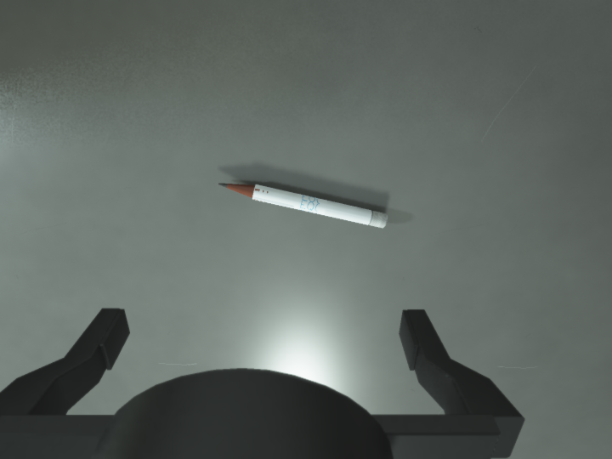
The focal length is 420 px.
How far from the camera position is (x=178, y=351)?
393 mm

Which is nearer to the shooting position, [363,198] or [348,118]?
[348,118]

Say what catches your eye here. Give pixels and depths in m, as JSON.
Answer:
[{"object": "marker", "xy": [310, 204], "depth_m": 0.299}]

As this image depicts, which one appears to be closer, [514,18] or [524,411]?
[514,18]

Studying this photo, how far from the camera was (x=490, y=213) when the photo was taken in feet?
1.022

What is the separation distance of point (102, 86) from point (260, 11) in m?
0.114

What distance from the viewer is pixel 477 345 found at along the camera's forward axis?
381 mm

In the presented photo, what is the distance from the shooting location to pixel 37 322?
0.378 m

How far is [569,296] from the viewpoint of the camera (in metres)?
0.350

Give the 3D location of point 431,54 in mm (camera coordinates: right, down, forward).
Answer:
(77, -108, 256)

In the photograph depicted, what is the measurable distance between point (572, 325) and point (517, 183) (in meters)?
0.159

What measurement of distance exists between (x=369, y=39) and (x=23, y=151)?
0.250 m

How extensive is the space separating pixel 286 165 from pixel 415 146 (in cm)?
9.0

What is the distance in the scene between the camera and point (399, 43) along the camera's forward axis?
253mm

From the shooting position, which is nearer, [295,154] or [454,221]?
[295,154]

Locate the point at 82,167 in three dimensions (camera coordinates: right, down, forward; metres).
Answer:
(-0.161, -0.044, 0.299)

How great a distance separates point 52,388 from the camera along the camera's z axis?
0.118 m

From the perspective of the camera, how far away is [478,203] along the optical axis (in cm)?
30.7
